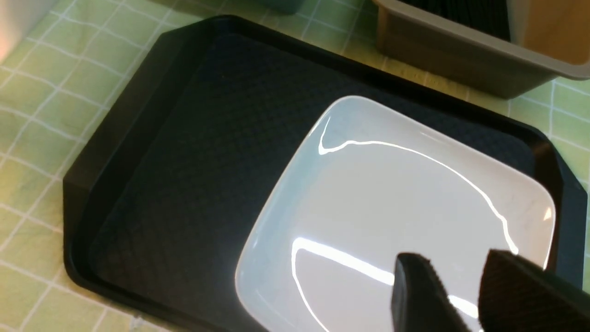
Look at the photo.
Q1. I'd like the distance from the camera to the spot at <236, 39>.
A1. Estimated at 0.449 m.

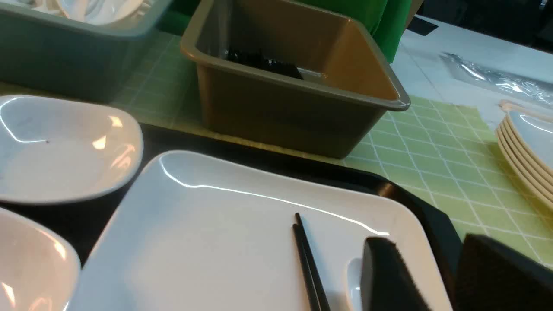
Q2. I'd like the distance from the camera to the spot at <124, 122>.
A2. Estimated at 0.339 m.

